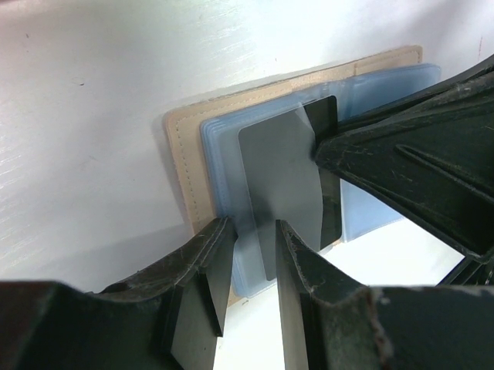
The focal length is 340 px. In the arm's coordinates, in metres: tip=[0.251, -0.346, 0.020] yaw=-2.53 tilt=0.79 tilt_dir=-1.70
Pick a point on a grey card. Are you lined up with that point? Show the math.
Grey card: at (277, 142)
Going straight down, the gripper lands at: (244, 220)
Offset right in the picture ≈ 0.017 m
Offset up in the picture ≈ 0.035 m
Picture right, in the arm's axes = (cos(yaw), sin(yaw)) = (cos(-2.53), sin(-2.53)) = (-0.819, -0.574)
Picture up, in the arm's axes = (-sin(yaw), cos(yaw)) = (0.574, -0.819)
Move = offset right × picture right + offset up × picture up = 0.017 × (-0.819, -0.574) + 0.035 × (0.574, -0.819) = (0.006, -0.038) m
Goal = tip + move = (0.251, -0.346) + (0.006, -0.038) = (0.257, -0.384) m
Distance to move = √(0.006² + (-0.038)²) = 0.038 m
Lined up (within 0.02 m)? 0.038 ≥ 0.02, so no
